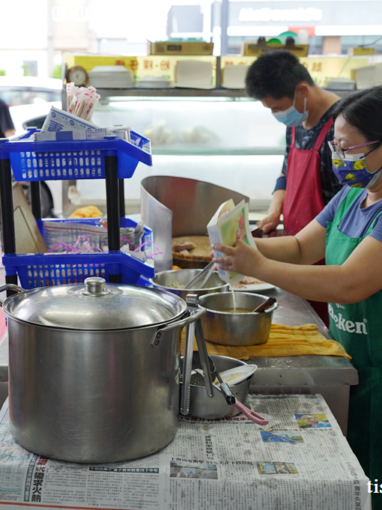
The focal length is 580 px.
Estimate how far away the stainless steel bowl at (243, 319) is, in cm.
181.8
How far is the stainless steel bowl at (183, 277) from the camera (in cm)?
227.5
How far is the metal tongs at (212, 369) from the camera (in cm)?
142.3
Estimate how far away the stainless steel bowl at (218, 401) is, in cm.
147.1
